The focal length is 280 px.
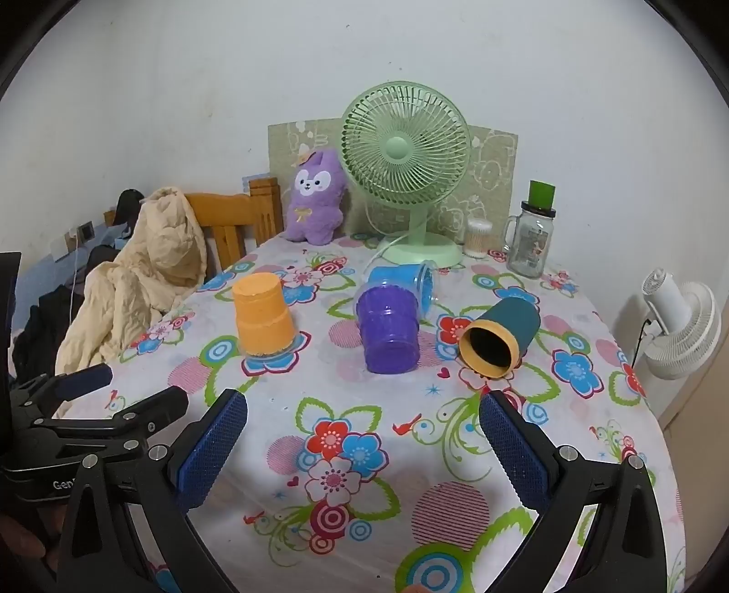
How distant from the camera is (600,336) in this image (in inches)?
12.75

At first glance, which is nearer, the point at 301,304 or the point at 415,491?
the point at 415,491

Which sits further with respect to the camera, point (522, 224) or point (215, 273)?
point (215, 273)

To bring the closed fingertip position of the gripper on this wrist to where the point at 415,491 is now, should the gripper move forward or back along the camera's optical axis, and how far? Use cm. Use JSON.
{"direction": "forward", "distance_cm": 4.8}

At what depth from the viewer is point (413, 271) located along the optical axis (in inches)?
13.31

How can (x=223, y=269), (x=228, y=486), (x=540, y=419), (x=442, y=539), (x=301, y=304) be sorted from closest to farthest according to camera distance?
(x=442, y=539) < (x=228, y=486) < (x=540, y=419) < (x=301, y=304) < (x=223, y=269)

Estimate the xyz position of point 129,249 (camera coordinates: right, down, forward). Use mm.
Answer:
(-660, -179, 577)

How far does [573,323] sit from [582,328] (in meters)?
0.017

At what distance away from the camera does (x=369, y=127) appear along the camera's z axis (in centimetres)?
37.0

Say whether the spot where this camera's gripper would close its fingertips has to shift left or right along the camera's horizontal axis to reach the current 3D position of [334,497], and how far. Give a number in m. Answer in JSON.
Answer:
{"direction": "left", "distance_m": 0.022}

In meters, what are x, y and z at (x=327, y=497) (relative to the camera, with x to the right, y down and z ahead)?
(-0.026, 0.136, 0.173)

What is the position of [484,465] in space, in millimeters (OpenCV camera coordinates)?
(99, 125, 189)

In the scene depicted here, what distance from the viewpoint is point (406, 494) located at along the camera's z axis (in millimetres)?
175

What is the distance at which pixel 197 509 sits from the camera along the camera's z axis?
14.8 centimetres

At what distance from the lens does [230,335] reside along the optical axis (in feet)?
1.092

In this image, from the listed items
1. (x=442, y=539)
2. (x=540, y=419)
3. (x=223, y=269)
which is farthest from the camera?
(x=223, y=269)

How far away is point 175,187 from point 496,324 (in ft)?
2.998

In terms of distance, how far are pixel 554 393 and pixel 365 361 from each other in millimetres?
212

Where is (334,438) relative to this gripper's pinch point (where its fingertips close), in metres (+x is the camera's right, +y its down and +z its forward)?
(-0.025, 0.069, 0.090)

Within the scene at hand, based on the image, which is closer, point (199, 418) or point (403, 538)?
point (403, 538)

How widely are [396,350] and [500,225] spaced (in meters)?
0.495

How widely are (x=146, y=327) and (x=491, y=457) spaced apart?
619 mm

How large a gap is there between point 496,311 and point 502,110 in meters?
0.490

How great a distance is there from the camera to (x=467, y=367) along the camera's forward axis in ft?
0.945

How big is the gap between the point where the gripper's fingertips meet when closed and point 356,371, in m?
0.160

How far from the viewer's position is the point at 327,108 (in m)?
0.529

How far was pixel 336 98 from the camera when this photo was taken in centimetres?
51.1
